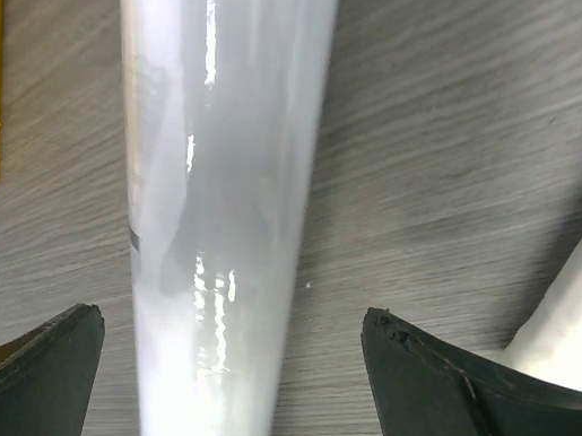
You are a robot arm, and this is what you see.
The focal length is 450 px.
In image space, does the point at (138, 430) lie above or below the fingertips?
In the frame, the point at (138, 430) is below the fingertips.

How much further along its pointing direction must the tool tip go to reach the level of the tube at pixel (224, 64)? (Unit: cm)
2.9 centimetres more.

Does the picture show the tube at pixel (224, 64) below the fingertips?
No.

